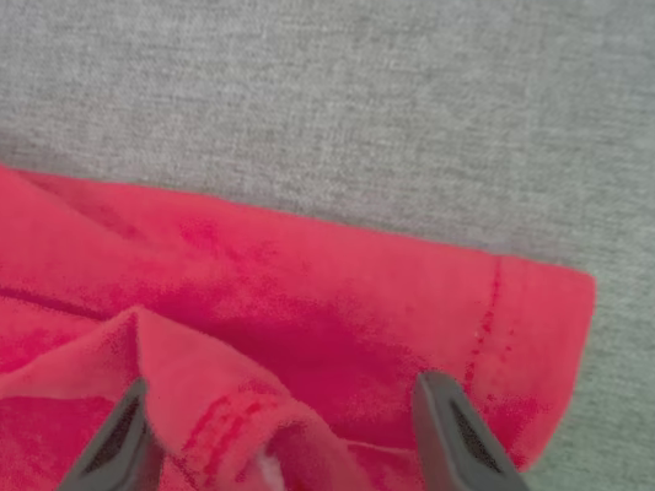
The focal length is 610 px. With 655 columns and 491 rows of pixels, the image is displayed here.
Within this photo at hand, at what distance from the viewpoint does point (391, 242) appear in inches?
4.54

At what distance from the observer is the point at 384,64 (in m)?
0.135

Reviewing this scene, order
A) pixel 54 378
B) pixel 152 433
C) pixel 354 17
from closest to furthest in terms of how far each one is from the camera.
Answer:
pixel 152 433, pixel 54 378, pixel 354 17

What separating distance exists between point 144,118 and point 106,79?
0.014 m

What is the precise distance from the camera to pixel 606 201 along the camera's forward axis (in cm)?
12.6

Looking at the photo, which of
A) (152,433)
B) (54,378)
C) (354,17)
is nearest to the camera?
(152,433)

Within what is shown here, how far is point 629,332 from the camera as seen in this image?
12.2 centimetres

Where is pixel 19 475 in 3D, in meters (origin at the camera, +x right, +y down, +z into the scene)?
(-0.068, 0.051, 0.125)

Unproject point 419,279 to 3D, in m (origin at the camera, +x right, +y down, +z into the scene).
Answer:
(0.017, 0.006, 0.112)

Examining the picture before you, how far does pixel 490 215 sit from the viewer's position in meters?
0.128

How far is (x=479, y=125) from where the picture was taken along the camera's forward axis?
13.1 centimetres

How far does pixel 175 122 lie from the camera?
0.457 ft

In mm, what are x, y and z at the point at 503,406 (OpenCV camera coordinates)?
(31, 29, 110)

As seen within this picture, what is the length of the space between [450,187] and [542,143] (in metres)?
0.020

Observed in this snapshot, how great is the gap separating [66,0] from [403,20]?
0.269 ft

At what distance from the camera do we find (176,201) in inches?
4.96

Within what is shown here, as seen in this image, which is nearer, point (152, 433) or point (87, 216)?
point (152, 433)

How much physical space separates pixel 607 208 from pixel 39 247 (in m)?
0.115

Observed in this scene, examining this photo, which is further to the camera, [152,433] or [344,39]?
[344,39]

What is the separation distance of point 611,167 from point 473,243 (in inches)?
1.20

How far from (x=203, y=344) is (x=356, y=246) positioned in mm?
34

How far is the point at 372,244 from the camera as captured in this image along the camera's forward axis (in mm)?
115

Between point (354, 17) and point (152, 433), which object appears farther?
point (354, 17)
